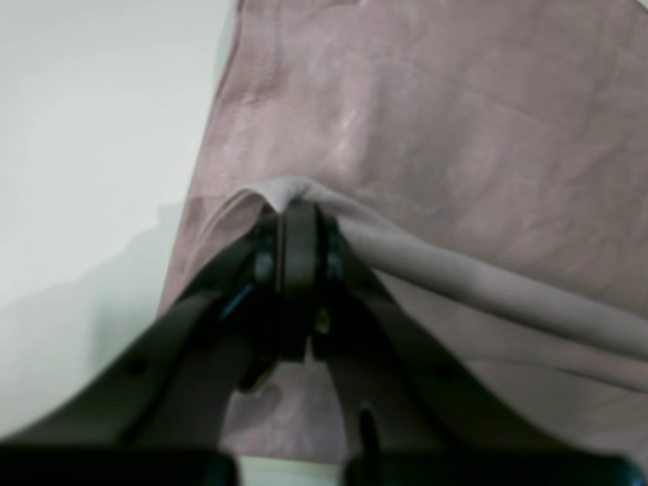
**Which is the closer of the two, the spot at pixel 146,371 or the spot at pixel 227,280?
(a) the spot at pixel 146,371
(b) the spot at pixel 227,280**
(a)

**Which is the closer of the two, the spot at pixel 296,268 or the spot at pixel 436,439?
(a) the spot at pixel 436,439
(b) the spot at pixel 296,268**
(a)

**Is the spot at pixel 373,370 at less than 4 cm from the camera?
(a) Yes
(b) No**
(b)

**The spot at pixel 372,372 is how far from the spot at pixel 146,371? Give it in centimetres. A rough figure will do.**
4 cm

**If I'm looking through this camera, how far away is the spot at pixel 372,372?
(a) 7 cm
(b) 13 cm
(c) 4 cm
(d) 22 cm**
(a)

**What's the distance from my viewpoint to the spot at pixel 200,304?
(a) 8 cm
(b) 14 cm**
(a)

